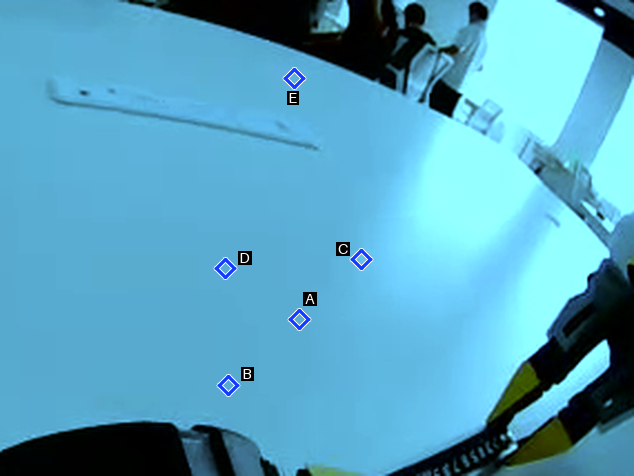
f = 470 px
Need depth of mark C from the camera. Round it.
roughly 15 in

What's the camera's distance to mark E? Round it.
roughly 33 in

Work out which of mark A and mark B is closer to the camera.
mark B

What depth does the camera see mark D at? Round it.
roughly 11 in

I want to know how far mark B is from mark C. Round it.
roughly 7 in

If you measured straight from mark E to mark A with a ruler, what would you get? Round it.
roughly 26 in

